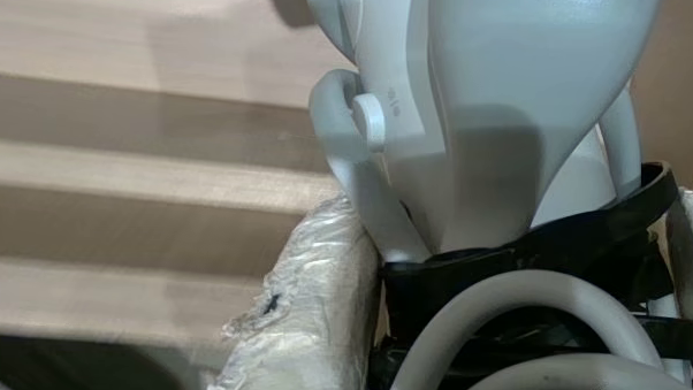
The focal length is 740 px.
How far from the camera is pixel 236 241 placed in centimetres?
30.5

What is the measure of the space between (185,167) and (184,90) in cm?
10.3

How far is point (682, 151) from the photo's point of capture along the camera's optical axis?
33.5 cm

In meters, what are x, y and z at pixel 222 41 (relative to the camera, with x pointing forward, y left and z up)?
(0.427, 0.065, 0.082)

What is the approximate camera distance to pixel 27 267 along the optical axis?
276 millimetres

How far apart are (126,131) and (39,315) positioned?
13.7 centimetres

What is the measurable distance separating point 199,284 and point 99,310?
33 millimetres

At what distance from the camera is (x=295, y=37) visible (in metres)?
0.42

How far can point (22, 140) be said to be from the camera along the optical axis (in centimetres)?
34.7

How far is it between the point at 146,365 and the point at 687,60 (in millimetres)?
559

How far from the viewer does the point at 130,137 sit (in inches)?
14.50

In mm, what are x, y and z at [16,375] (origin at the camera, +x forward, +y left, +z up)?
(538, 223, -125)

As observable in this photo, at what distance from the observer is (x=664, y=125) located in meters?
0.36

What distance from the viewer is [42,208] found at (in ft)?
1.03

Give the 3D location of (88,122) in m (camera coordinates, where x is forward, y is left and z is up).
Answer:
(0.382, 0.121, 0.034)

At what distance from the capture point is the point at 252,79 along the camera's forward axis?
432 mm

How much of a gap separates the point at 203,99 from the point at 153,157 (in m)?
0.09
